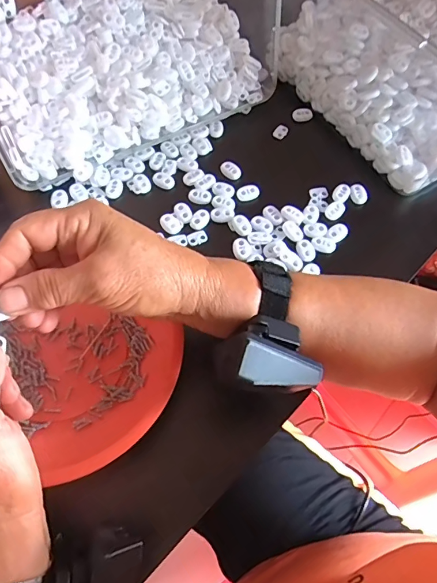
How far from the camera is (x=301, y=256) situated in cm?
39.4

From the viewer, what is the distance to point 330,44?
466mm

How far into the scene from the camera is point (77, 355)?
0.340 metres

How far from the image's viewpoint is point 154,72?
0.433 m

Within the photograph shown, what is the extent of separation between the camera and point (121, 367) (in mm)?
338

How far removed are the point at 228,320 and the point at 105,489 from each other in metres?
0.188

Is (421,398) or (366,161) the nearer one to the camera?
(421,398)

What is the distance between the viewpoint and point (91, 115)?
0.416 metres

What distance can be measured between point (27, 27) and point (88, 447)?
0.396 m

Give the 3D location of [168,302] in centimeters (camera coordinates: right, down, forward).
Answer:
(-3.0, 0.6, 25.9)

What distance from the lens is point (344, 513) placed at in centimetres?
38.3

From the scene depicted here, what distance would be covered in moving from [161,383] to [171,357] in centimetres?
2.1

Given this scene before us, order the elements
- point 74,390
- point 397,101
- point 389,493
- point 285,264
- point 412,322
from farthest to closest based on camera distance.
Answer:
point 389,493 → point 397,101 → point 285,264 → point 74,390 → point 412,322

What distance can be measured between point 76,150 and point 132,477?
30.1 cm

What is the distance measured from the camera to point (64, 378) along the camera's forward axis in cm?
33.1

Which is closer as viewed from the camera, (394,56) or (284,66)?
(394,56)

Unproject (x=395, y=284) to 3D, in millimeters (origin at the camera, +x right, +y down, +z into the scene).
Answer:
(128, -5, 309)

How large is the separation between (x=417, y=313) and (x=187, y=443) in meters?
0.217

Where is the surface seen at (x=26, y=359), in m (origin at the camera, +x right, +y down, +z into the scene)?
(-0.151, 0.054, 0.335)

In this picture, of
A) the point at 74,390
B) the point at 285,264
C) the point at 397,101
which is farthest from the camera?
the point at 397,101

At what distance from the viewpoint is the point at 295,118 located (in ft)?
1.585

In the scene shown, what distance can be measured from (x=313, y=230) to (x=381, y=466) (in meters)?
0.667

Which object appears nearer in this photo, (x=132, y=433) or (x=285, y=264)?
(x=132, y=433)
